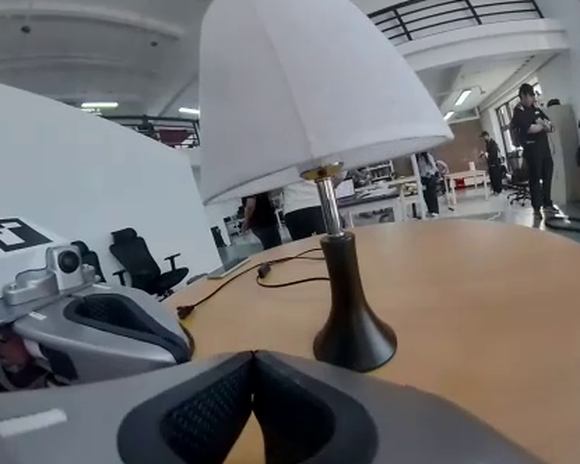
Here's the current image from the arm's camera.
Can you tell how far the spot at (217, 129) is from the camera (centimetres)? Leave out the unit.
13.9
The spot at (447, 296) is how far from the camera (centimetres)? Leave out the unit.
24.8
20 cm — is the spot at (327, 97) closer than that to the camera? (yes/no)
yes
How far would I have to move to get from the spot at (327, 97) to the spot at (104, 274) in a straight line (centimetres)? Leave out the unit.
241.5
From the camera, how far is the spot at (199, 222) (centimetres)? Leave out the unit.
287.9
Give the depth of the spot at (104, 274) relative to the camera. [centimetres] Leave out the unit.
157.7
